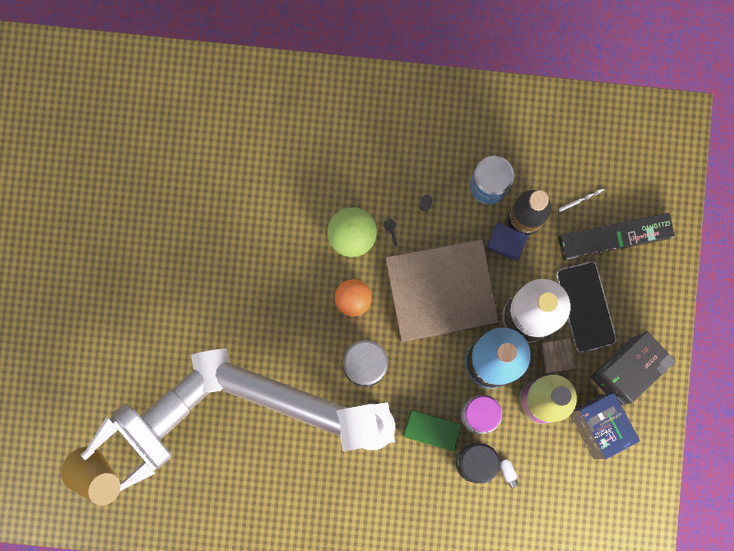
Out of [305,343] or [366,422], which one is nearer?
[366,422]

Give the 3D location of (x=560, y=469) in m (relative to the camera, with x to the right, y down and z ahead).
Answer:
(0.330, 0.331, 3.041)

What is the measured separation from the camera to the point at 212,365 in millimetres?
2896

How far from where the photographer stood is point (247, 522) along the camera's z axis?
9.924 feet

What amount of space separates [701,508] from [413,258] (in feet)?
3.96

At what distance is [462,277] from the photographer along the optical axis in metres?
3.04

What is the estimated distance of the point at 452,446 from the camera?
9.862ft

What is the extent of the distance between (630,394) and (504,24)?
1.35 m

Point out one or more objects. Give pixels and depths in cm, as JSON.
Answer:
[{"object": "bottle", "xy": [497, 358], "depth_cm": 276.8}, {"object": "can", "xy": [365, 364], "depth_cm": 294.4}]

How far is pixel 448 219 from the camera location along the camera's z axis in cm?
308.1

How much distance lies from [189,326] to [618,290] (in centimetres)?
74.2

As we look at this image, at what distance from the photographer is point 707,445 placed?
3.91m

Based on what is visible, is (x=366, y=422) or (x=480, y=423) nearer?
(x=366, y=422)

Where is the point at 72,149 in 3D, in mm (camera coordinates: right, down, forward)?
(-509, -219, 3084)

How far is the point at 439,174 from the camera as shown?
3088mm

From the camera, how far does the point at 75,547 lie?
3017mm

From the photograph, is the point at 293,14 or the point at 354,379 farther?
the point at 293,14

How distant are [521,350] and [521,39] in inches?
53.94
